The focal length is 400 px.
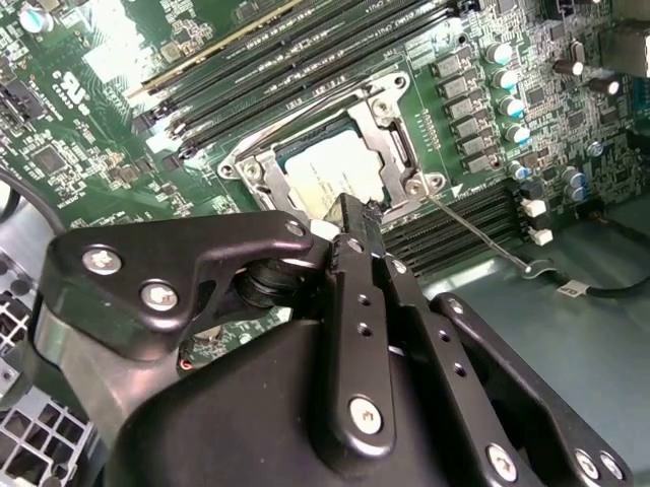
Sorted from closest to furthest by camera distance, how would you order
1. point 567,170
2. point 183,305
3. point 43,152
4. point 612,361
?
point 183,305 < point 612,361 < point 43,152 < point 567,170

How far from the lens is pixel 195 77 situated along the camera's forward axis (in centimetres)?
17.8

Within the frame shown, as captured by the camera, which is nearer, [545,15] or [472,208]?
[545,15]

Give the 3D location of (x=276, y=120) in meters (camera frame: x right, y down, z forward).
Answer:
(-0.022, -0.057, 0.190)

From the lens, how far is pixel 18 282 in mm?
233

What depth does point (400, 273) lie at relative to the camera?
0.124 meters

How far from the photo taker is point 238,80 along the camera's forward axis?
0.589 feet

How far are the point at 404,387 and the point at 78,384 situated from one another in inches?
2.39

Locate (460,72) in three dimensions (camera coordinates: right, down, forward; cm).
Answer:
(6.3, -7.8, 18.5)

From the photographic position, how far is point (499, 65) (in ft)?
0.607

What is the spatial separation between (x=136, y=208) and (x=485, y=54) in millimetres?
188

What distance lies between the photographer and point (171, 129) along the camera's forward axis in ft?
0.597

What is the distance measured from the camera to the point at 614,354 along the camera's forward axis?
0.557 feet

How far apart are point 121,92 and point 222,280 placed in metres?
0.135

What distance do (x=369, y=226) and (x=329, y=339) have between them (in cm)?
7.3

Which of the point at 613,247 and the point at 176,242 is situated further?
the point at 613,247

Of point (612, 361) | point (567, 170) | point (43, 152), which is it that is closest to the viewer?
point (612, 361)

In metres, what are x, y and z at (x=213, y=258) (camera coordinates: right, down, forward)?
(-0.024, 0.004, 0.086)

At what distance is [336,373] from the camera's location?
6.8 centimetres

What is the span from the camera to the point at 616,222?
20.9cm

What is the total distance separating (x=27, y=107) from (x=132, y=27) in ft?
0.206

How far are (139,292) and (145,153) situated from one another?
0.151 metres

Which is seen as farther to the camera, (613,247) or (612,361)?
(613,247)
